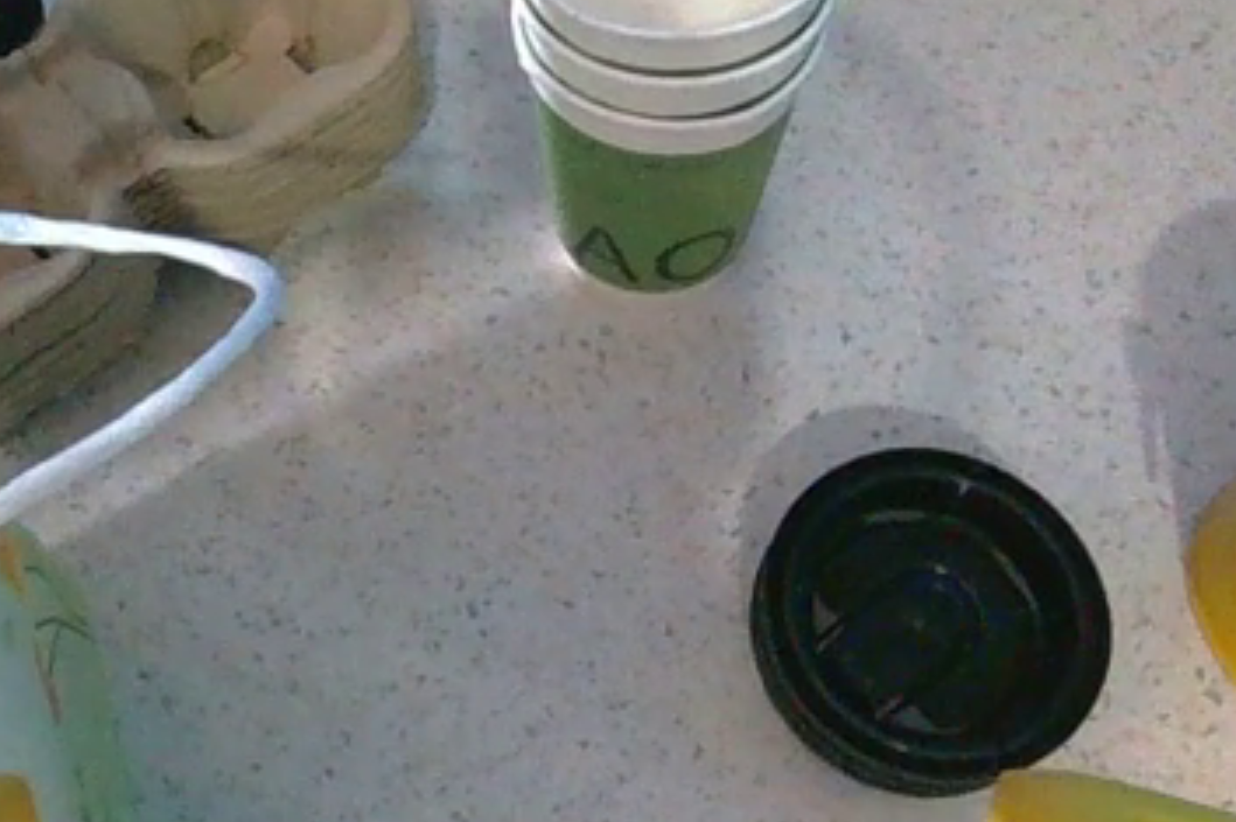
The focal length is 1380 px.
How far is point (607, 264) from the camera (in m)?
0.44
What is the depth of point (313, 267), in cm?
47.6
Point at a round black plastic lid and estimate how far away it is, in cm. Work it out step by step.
Pixel: (929, 620)
Endpoints: (803, 500), (1053, 749)
Apparent size = sqrt((1053 - 803)^2 + (749 - 500)^2) = 353 px
Physical size: about 8.8 cm
Distance = focal length * physical size / apparent size = 1380 * 8.8 / 353 = 34.4 cm
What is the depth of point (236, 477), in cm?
43.6
